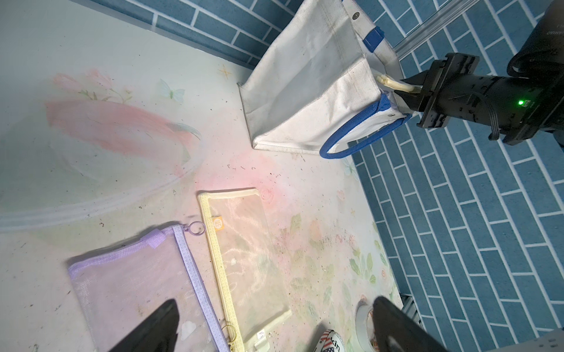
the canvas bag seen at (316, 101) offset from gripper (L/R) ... 6.8 centimeters to the right
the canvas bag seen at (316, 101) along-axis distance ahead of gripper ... 29.3 centimeters
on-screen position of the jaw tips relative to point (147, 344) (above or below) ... above
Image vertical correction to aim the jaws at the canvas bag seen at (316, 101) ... up
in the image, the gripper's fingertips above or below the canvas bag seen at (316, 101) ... below
